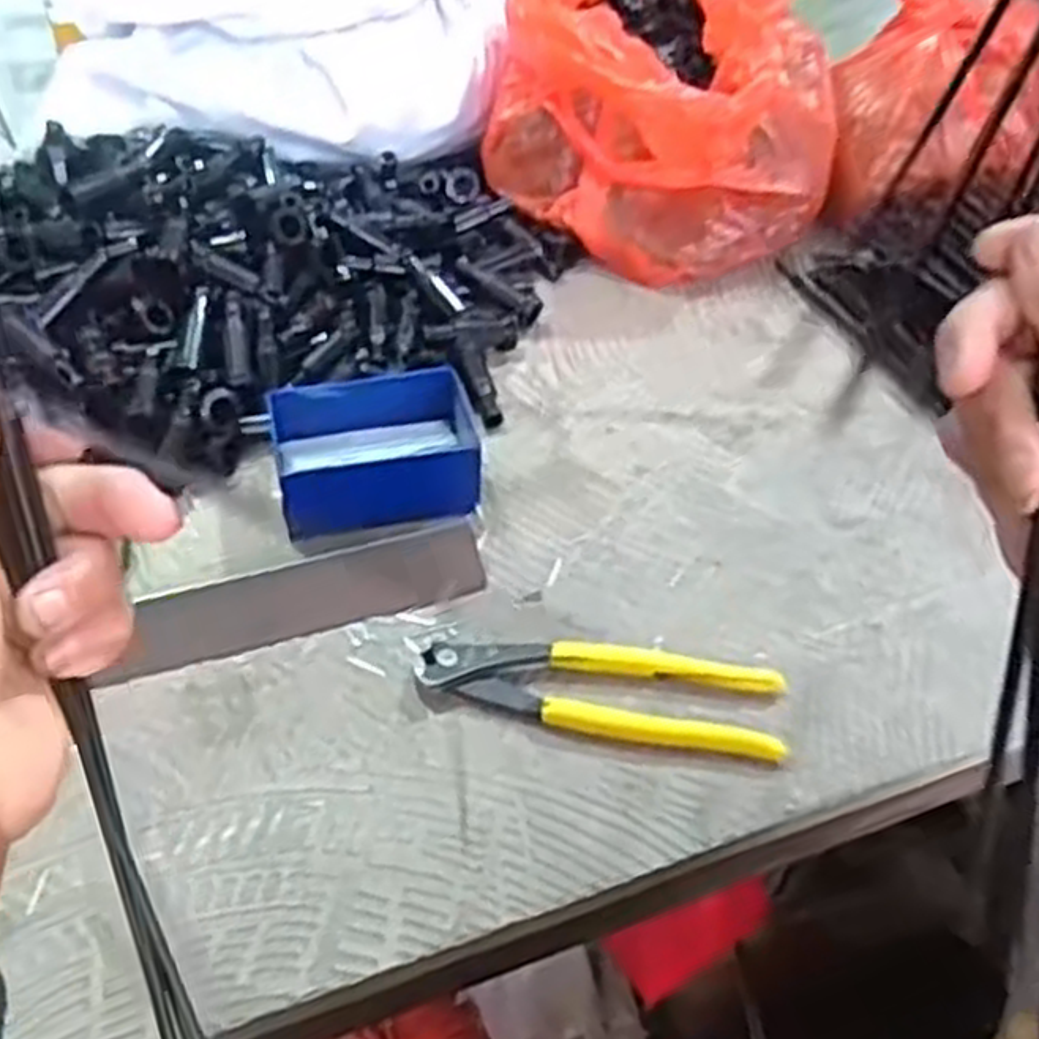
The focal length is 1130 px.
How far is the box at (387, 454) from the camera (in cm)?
62.5
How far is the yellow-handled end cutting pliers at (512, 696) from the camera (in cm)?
51.2
